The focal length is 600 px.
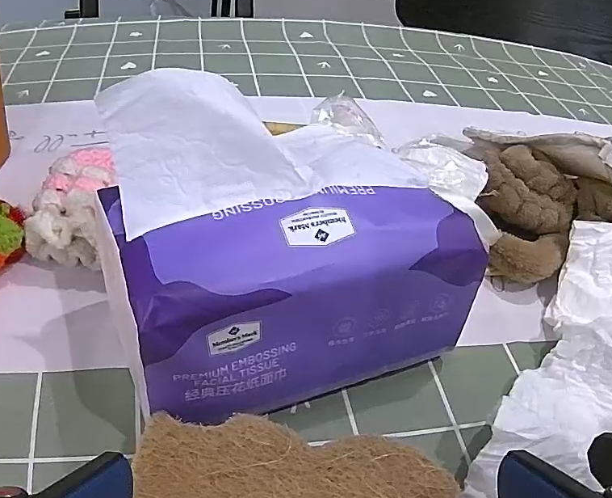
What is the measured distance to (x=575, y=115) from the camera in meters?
0.576

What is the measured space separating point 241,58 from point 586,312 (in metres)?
0.391

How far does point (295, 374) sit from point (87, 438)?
9.2cm

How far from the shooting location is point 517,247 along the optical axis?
33.3 cm

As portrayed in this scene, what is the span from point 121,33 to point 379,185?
0.450 m

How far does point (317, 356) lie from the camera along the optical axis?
0.798ft

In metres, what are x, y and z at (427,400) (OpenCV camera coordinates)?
(0.057, 0.070, 0.272)

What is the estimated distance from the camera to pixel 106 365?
26.3 centimetres

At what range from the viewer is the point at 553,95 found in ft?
1.994

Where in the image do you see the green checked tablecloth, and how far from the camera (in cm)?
(5, 412), 23.5 cm

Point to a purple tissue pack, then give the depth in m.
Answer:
(287, 292), 0.217 m

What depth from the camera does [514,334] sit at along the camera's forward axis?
12.37 inches

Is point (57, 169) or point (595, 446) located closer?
point (595, 446)

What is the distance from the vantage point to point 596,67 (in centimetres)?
72.5

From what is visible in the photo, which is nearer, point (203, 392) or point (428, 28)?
point (203, 392)

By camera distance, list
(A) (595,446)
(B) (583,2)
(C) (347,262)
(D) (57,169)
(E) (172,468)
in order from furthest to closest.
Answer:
(B) (583,2) → (D) (57,169) → (C) (347,262) → (E) (172,468) → (A) (595,446)

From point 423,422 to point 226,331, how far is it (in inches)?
4.18

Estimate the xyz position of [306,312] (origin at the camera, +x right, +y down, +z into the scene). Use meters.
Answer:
(0.000, 0.024, 0.225)

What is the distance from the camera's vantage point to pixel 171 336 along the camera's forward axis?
0.203 m
